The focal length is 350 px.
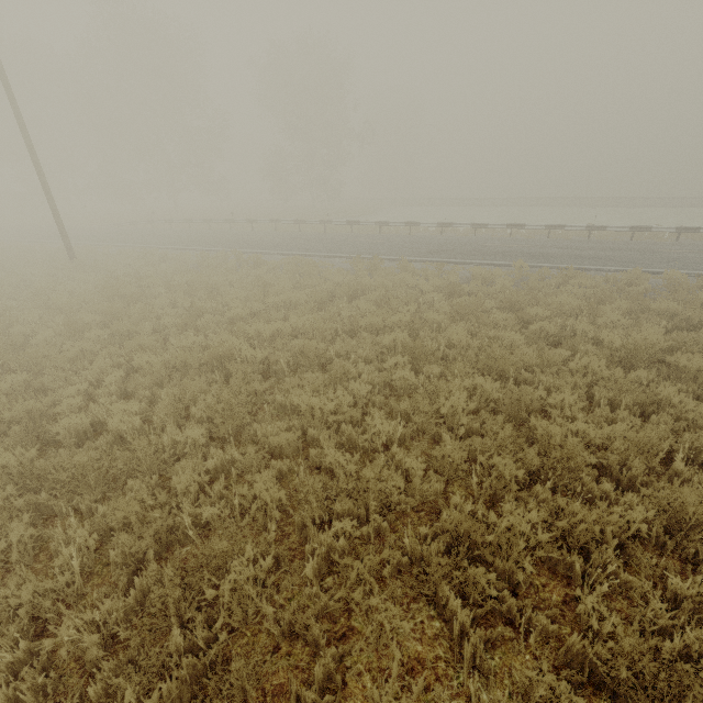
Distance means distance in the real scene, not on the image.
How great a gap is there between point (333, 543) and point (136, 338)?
726 centimetres

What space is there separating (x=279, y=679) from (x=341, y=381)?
169 inches

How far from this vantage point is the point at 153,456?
4.79m

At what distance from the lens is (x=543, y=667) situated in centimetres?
263

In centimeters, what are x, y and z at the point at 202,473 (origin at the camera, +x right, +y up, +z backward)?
(-185, -152, -437)

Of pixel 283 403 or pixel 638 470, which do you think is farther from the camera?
pixel 283 403

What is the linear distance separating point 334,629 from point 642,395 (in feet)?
18.3

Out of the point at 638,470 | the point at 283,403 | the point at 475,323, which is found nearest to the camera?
the point at 638,470

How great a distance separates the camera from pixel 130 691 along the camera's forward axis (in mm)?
2416

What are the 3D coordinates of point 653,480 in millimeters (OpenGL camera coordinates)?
(3639, -1558, -4242)

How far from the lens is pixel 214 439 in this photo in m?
5.54

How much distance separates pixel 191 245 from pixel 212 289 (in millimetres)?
9549

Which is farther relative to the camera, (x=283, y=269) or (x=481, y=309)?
(x=283, y=269)

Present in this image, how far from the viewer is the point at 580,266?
13.9 m

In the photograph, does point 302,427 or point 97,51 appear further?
point 97,51

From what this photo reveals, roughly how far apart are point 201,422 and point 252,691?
3.80 metres

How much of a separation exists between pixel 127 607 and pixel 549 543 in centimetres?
410

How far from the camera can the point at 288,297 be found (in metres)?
10.6

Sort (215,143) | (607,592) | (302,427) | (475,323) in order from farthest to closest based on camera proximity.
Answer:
1. (215,143)
2. (475,323)
3. (302,427)
4. (607,592)
